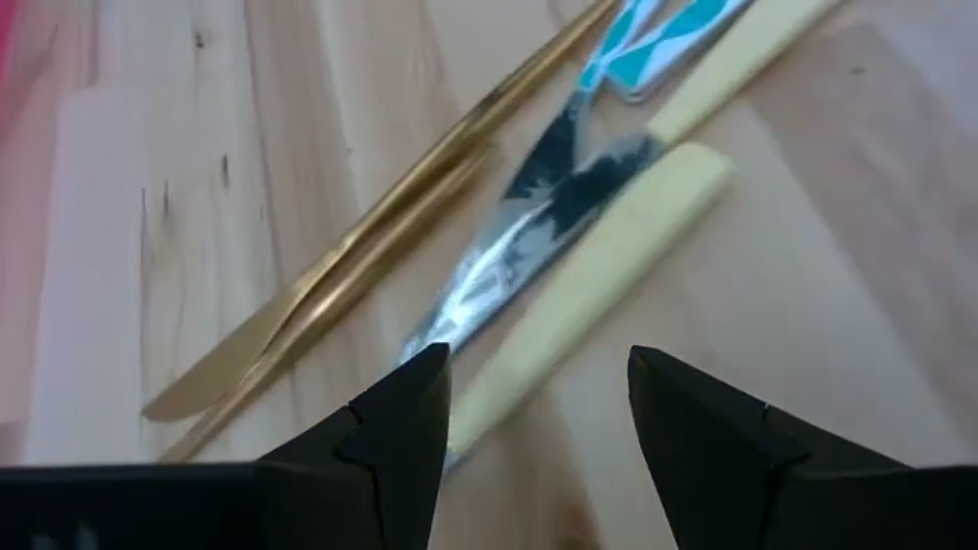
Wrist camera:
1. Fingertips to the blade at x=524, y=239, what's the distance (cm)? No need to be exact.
5 centimetres
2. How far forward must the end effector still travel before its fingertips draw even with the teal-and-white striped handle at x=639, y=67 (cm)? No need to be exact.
7 centimetres
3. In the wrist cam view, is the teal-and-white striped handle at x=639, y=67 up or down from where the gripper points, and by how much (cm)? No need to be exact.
up: 7 centimetres
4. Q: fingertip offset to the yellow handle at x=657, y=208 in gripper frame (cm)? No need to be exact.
right: 3 centimetres; up: 3 centimetres; forward: 3 centimetres
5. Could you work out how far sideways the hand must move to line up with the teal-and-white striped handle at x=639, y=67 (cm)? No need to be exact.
right: 4 centimetres
